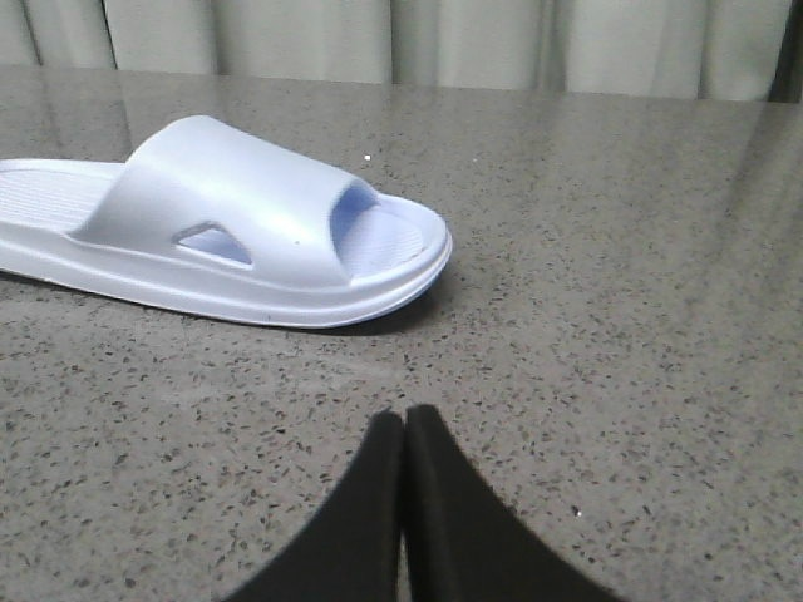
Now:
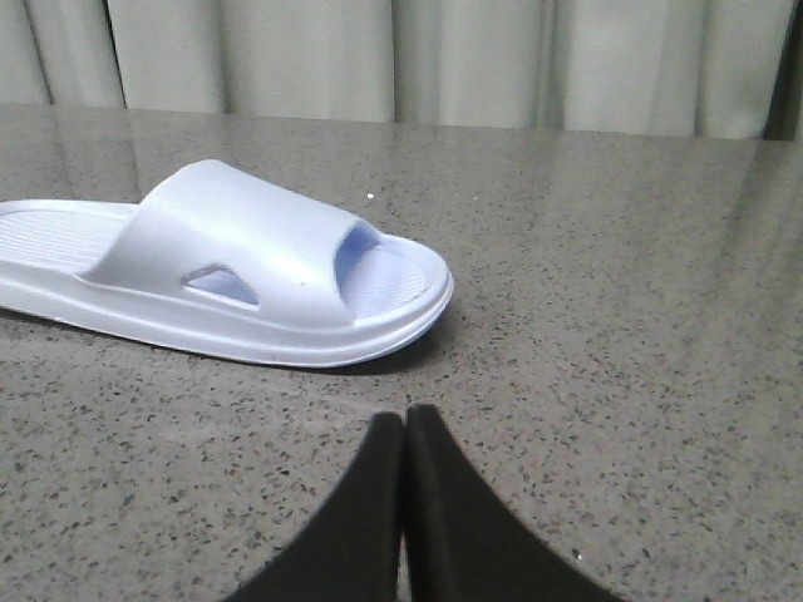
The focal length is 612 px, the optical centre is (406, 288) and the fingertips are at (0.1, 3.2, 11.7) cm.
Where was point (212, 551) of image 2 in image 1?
[207, 508]
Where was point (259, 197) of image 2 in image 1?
[251, 154]
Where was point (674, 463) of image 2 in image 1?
[675, 421]
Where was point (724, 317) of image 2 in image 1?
[727, 278]
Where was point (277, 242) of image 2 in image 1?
[271, 200]
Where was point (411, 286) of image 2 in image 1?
[409, 245]
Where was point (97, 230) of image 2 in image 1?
[86, 189]
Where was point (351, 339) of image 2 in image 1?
[348, 299]
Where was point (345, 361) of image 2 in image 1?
[342, 322]
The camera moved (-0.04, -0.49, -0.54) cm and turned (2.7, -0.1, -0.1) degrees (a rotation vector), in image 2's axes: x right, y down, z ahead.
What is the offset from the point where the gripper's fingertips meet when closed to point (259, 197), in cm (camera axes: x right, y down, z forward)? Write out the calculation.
Match in image 1: (251, 154)
Lens distortion: small
Corrected for the turn = (251, 154) rotated by (-2.7, 0.1, 0.1) degrees = (254, 184)
Parallax in y = 184 - 197 = -13 px
Pixels from centre = 184 - 288 = -104 px
Depth = (focal length · move down - pixels from centre · move ahead) / parallax = (612 · (-0.49) - (-104) · (-0.54)) / (-13) = (-299.88 - 56.16) / (-13) = -356.04 / (-13) = 27.4 cm
Right of the camera = (x - centre x) · depth / focal length = (259 - 406) · 27.4 / 612 = -6.6 cm
Down from the camera = (y - centre y) · depth / focal length = (197 - 288) · 27.4 / 612 = -4.1 cm
Offset = (right, down, depth) - fingertips = (-6.6, -4.1, 27.4) - (0.1, 3.2, 11.7) = (-6.7, -7.3, 15.7) cm
Between the fingers? no
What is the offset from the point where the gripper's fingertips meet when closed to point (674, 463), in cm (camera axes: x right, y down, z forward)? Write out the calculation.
Match in image 1: (675, 421)
Lens distortion: small, but there's too little parallax to triangulate reliably
Estimated depth ≈ 21.0 cm
Right of the camera = (x - centre x) · depth / focal length = (674 - 406) · 21.0 / 612 = 9.2 cm
Down from the camera = (y - centre y) · depth / focal length = (463 - 288) · 21.0 / 612 = 6.0 cm
Offset = (right, down, depth) - fingertips = (9.2, 6.0, 21.0) - (0.1, 3.2, 11.7) = (9.1, 2.8, 9.3) cm
Between the fingers? no
